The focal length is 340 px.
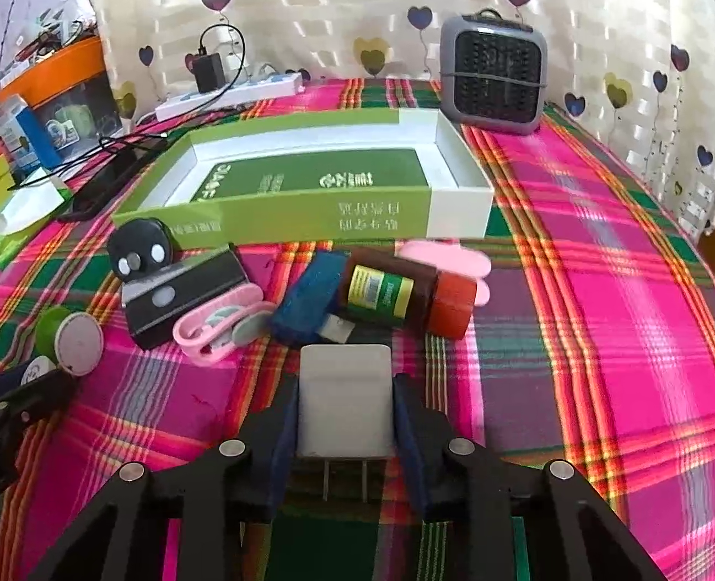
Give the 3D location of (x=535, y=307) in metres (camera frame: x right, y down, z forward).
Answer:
(0.093, 0.008, 0.160)

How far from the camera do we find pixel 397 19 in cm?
42.7

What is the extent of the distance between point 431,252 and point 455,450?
9.8 centimetres

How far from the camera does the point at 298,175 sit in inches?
10.01

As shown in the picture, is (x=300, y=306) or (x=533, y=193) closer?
(x=300, y=306)

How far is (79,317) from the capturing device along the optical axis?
0.130 m

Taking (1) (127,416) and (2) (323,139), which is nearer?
(1) (127,416)

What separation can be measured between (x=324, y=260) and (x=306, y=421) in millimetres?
87

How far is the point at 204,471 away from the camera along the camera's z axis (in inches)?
2.57

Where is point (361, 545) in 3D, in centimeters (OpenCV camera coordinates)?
(0.3, 8.7, 9.2)

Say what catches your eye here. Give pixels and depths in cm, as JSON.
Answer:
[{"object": "blue block", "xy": [309, 297], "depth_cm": 15.2}, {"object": "pink case", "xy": [218, 328], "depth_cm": 13.7}, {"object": "white charger plug", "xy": [346, 402], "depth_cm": 10.7}, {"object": "grey heater", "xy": [492, 74], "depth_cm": 27.6}, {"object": "red cap", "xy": [453, 305], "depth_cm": 13.2}]

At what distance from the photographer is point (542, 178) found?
25.3 centimetres

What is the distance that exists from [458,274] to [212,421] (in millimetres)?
121

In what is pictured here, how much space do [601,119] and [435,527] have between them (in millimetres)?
758

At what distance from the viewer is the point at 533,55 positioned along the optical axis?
24.9 centimetres

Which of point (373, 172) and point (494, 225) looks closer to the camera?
point (494, 225)

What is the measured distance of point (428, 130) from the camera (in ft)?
0.923

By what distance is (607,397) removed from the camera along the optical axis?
4.76 inches
